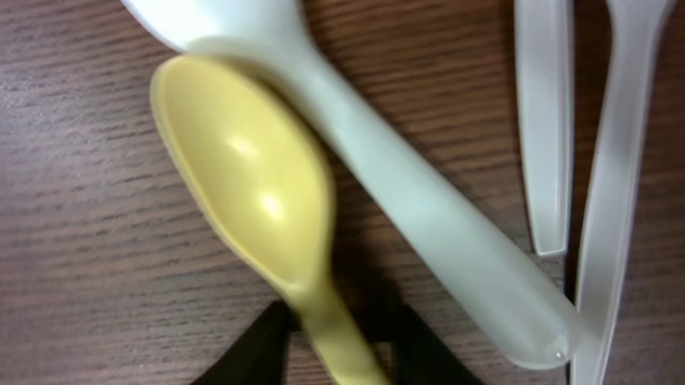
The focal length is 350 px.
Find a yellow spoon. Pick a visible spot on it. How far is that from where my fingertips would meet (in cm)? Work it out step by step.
Where the fingertips would meet: pixel (338, 318), depth: about 9.5 cm
Yellow spoon: pixel (248, 158), depth: about 7.9 cm
Ahead = object depth - fingertip depth = 7.9 - 9.5 = -1.6 cm
Right of the fingertips: about -2.0 cm
Down from the fingertips: about -4.2 cm
Straight-line distance = sqrt(ahead^2 + right^2 + down^2) = sqrt((-1.6)^2 + (-2.0)^2 + (-4.2)^2) = 4.9 cm
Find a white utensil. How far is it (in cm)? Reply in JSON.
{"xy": [250, 30], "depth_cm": 7.7}
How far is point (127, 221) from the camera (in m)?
0.09
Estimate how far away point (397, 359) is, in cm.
8.4
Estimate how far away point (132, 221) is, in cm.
9.3
